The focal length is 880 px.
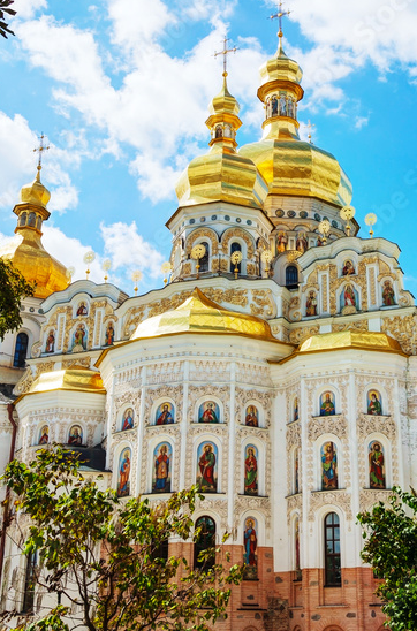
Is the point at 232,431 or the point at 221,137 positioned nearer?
the point at 232,431

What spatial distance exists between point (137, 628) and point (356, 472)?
14833 millimetres

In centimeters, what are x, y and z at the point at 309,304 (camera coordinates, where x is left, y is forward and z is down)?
(-376, 3264, -41)

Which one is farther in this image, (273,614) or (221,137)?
(221,137)

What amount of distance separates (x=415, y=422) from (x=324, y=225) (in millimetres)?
10065

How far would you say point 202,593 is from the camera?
1357cm

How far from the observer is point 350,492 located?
2661 cm

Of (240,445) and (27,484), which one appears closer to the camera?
(27,484)

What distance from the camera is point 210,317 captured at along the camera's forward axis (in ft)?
96.9

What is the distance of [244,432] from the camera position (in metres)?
28.6

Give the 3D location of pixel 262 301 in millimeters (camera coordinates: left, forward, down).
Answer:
(-2006, 32802, -547)

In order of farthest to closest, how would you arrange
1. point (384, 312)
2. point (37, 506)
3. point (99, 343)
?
point (99, 343) → point (384, 312) → point (37, 506)

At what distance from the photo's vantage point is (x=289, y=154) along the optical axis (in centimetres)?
4258

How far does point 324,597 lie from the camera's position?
85.6ft

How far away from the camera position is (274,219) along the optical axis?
41300 mm

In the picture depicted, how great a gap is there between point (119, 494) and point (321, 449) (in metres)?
6.55

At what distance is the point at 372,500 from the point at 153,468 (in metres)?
6.86

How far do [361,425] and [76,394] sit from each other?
37.3 ft

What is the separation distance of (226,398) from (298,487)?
359 centimetres

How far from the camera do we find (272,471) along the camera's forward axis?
94.7 ft

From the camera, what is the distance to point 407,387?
93.7 feet

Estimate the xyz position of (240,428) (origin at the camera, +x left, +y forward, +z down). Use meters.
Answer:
(-1.03, 28.55, 3.60)

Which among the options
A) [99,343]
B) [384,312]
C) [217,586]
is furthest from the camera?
[99,343]
